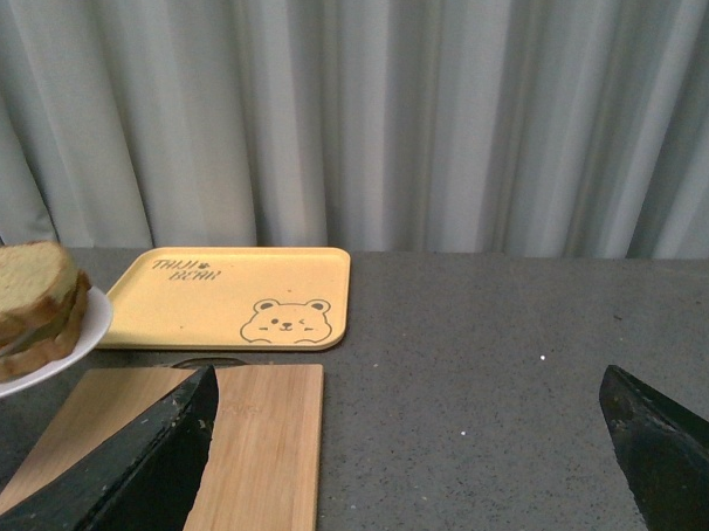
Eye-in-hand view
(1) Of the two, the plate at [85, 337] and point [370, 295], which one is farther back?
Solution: Point [370, 295]
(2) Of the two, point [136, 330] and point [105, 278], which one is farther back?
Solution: Point [105, 278]
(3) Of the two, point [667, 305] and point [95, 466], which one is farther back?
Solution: Point [667, 305]
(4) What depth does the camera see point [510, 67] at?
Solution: 60.1 centimeters
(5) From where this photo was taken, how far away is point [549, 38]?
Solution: 59.8 centimeters
